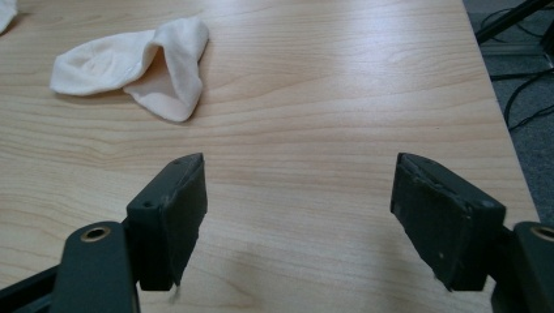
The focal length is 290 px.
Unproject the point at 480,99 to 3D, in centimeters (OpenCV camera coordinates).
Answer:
(10.8, -3.0, 14.9)

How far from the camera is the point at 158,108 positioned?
0.602ft

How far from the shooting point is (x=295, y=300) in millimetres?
104

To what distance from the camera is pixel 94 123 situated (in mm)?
185

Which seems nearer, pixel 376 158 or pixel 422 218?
pixel 422 218

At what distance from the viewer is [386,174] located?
0.13m

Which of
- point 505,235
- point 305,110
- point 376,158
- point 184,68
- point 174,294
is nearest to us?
point 505,235

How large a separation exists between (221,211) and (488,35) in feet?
4.66

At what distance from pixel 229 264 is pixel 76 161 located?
0.386 ft

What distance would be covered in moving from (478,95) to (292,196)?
0.378ft

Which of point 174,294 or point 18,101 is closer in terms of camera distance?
point 174,294

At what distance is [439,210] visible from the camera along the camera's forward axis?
7.1cm

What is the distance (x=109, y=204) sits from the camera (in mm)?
143

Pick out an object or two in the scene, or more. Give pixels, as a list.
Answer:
- sock (135, 60)

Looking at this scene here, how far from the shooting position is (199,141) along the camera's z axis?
160mm

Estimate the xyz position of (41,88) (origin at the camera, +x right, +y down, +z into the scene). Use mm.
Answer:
(-186, -54, 223)

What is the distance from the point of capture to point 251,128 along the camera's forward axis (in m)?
0.16

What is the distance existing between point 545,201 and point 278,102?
3.042 ft
